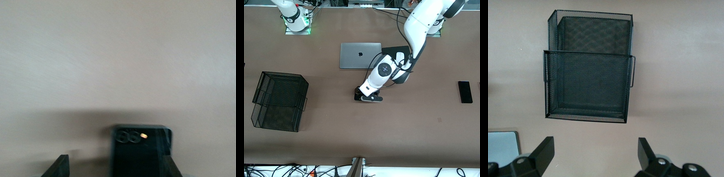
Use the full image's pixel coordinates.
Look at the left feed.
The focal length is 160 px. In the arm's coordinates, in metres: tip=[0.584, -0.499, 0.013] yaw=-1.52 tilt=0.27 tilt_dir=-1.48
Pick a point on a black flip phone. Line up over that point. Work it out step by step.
Black flip phone: at (139, 159)
Where the gripper would land: (116, 159)
Gap right in the picture ≈ 0.023 m
Gap up in the picture ≈ -0.001 m
Picture right, in the arm's axes = (cos(yaw), sin(yaw)) = (cos(-1.52), sin(-1.52)) = (0.051, -0.999)
Picture up, in the arm's axes = (-sin(yaw), cos(yaw)) = (0.999, 0.051)
Move = gap right · picture right + gap up · picture up = 0.023 · (0.051, -0.999) + (-0.001) · (0.999, 0.051) = (0.000, -0.023) m
New position = tip + move = (0.584, -0.499) + (0.000, -0.023) = (0.584, -0.522) m
Length of the move = √(0.000² + (-0.023)²) = 0.023 m
Lined up before the move (within 0.02 m)? 0.023 ≥ 0.02, so no
